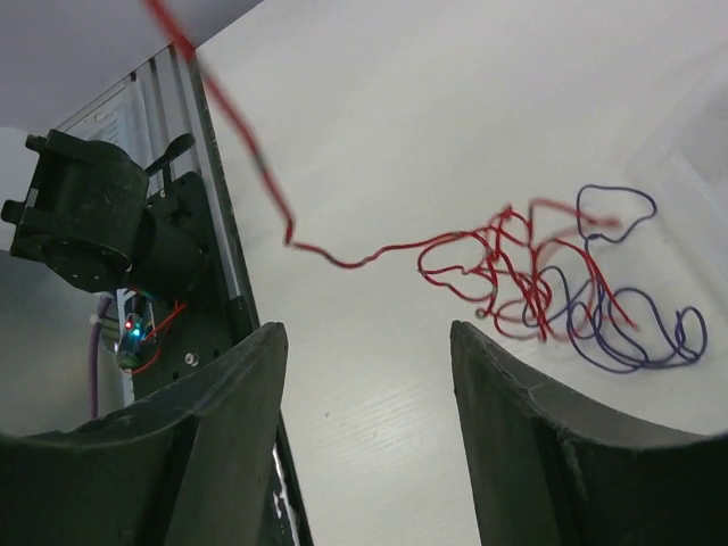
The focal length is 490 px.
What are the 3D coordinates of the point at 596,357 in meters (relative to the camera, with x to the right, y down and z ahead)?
(0.131, 0.048, 0.273)

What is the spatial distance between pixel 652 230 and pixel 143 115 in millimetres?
505

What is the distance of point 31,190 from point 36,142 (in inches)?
1.20

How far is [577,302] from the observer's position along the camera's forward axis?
11.33 inches

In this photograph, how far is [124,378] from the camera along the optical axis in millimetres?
417

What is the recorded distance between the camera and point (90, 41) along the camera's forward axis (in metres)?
0.546

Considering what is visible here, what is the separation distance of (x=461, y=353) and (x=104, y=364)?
0.401 m

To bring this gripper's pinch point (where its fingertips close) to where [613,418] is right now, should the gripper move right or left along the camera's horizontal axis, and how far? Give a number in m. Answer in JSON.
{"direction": "right", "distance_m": 0.039}

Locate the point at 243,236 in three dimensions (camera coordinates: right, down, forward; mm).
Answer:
(-102, -31, 421)

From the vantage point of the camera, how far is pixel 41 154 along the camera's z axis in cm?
30.2

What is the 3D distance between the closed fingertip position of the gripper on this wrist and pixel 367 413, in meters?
0.185

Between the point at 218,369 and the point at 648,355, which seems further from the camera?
the point at 648,355

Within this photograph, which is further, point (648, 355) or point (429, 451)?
point (429, 451)

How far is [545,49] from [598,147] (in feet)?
0.313

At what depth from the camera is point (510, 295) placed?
0.306 meters

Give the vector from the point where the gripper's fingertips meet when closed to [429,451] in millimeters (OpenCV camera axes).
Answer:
(39, 90, 145)

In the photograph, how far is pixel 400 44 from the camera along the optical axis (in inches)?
16.57

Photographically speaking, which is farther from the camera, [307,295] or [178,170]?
[178,170]

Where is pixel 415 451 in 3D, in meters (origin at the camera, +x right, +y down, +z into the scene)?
(0.032, 0.108, 0.297)

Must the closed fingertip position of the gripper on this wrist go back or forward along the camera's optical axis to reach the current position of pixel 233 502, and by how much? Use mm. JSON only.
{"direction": "back", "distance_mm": 55}

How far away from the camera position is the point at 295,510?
31.7cm

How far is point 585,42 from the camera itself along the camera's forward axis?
34.7 cm

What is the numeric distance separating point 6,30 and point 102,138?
0.133 metres

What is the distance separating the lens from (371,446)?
0.310 m

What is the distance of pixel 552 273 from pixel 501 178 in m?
0.078

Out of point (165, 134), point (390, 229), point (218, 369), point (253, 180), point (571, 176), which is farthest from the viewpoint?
point (165, 134)

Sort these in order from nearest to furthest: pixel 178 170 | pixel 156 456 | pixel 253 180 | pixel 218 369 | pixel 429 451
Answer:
pixel 156 456, pixel 218 369, pixel 429 451, pixel 253 180, pixel 178 170
